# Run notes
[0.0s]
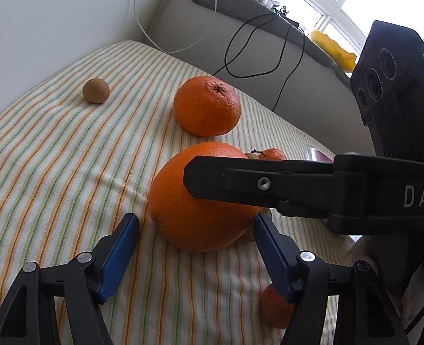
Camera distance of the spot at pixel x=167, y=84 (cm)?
~25.7 cm
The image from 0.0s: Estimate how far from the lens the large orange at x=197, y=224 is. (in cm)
~9.9 cm
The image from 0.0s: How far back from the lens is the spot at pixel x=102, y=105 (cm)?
~17.4 cm
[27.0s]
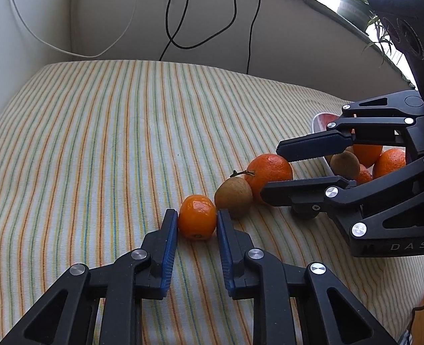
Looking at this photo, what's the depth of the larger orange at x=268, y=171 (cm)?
~13.8 cm
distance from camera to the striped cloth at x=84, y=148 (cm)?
~13.9 cm
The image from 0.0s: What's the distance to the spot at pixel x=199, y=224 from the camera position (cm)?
~9.9 cm
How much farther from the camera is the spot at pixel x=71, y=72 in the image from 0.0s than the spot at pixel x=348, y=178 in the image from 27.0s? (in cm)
3.4 cm
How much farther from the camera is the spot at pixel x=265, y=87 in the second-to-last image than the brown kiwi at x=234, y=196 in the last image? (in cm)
37.3 cm
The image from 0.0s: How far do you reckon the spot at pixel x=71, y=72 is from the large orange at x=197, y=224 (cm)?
~22.3 cm
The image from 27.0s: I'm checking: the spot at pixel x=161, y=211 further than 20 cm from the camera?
no
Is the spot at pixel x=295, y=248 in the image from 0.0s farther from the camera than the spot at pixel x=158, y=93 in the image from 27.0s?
no
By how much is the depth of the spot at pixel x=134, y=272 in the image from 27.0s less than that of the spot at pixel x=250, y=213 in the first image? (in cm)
3.8 cm
